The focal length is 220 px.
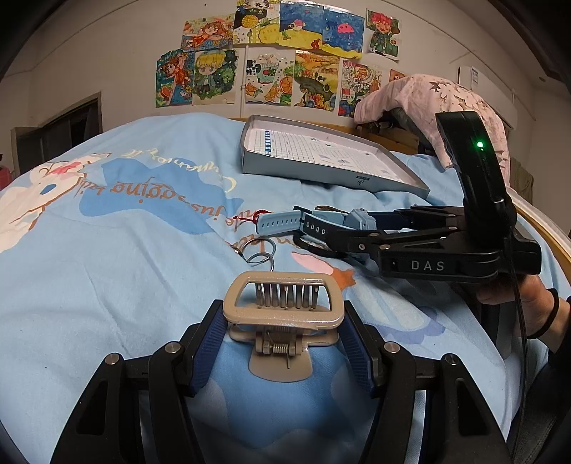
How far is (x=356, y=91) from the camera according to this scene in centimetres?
100.1

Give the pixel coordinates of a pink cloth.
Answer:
(446, 96)

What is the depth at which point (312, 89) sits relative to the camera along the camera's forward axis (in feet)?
3.271

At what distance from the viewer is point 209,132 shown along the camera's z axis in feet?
1.139

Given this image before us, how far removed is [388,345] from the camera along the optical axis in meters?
0.073

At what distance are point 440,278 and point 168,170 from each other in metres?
0.303

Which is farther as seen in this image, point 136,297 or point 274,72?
point 274,72

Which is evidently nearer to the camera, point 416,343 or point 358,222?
point 416,343

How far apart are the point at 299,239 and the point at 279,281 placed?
3.21 inches

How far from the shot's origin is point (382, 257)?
0.408ft

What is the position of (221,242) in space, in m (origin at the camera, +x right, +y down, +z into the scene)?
(-0.046, -0.005, 0.163)

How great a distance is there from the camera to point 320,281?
11.3 centimetres

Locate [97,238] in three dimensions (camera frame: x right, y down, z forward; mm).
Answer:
(-135, -8, 119)

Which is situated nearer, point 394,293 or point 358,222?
point 394,293

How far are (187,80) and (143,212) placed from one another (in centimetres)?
126.2

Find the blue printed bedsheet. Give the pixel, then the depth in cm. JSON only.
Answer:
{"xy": [125, 250], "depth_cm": 12.3}

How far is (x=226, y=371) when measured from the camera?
9.0 centimetres

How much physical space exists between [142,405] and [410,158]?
2.276 feet

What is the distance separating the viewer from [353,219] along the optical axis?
0.612 ft
